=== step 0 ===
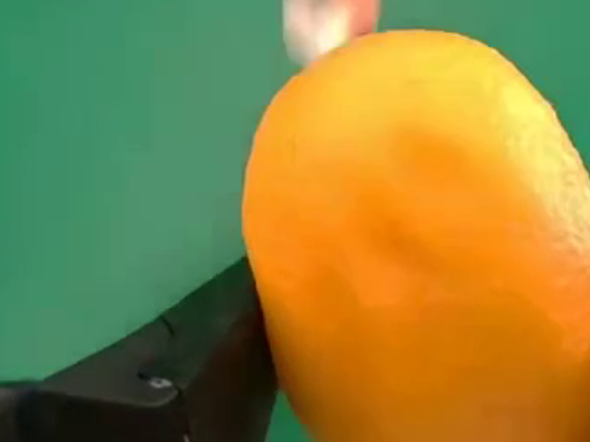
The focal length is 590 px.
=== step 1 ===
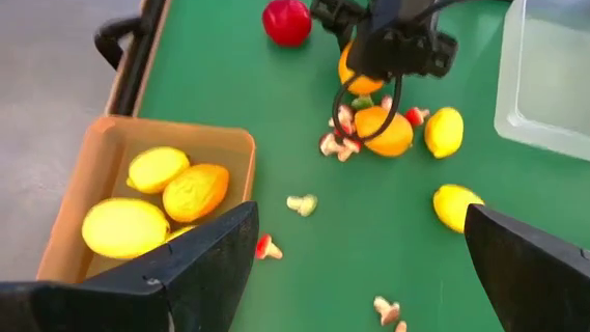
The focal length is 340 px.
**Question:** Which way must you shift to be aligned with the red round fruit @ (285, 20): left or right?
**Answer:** Relative to the gripper, the red round fruit @ (285, 20) is on the left.

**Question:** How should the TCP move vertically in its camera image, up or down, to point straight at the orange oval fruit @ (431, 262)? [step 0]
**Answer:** For the fingers to point right at the orange oval fruit @ (431, 262), the wrist-cam view says move up.

